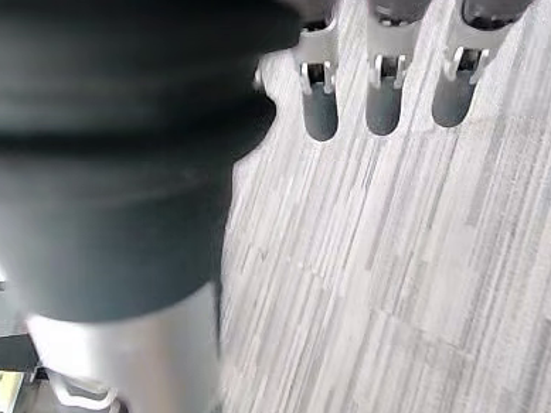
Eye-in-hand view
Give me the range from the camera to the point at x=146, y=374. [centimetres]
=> 8.1 cm.
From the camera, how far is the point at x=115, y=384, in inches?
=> 3.2 in.
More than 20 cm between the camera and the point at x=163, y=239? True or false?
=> False.
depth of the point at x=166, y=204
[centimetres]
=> 6.6 cm.
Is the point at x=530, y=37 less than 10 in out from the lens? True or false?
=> False.
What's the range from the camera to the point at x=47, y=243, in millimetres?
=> 66 mm.
